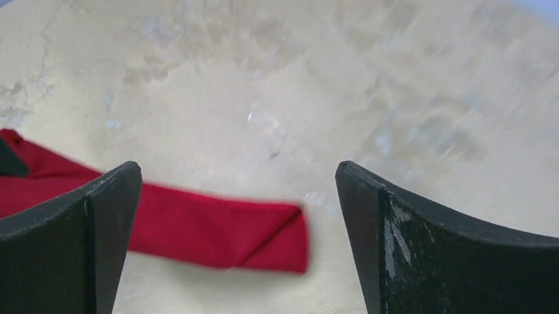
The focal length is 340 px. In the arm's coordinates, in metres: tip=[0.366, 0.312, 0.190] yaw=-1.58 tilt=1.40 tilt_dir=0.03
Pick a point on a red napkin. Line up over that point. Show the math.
Red napkin: pixel (211, 232)
Where the gripper would land: (272, 239)
Gap right in the picture ≈ -0.046 m
Gap up in the picture ≈ 0.002 m
Picture right, in the arm's axes = (cos(yaw), sin(yaw)) = (cos(-1.58), sin(-1.58)) = (-0.009, -1.000)
Picture up, in the arm's axes = (-sin(yaw), cos(yaw)) = (1.000, -0.009)
Move = gap right × picture right + gap up × picture up = -0.046 × (-0.009, -1.000) + 0.002 × (1.000, -0.009) = (0.002, 0.046) m
Goal = tip + move = (0.366, 0.312) + (0.002, 0.046) = (0.368, 0.358) m
Length of the move = √(0.002² + 0.046²) = 0.046 m
Already lined up (within 0.02 m)? 0.046 ≥ 0.02, so no
